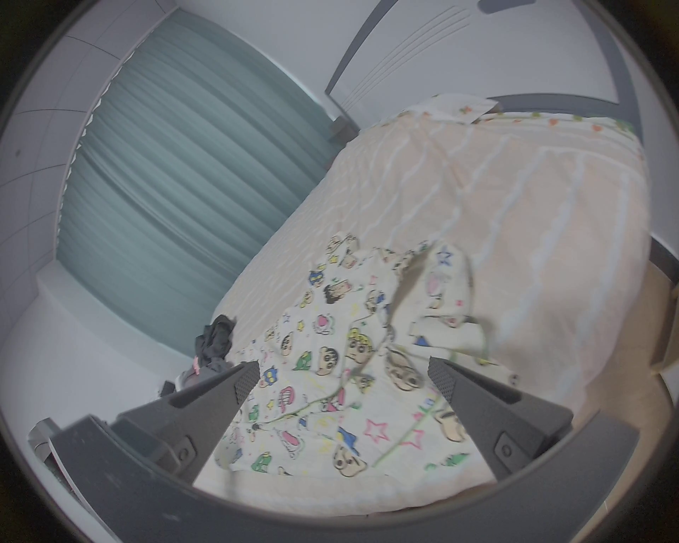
line length the surface at column 232, row 148 to the surface at column 288, row 257 - 50 in
the surface at column 193, row 176 or the surface at column 330, row 264 in front - the surface at column 330, row 264
Euclidean distance the surface at column 196, row 185 to the surface at column 193, row 176 - 3 in
deeper of the surface at column 280, row 178 and the surface at column 288, row 257 - the surface at column 280, row 178
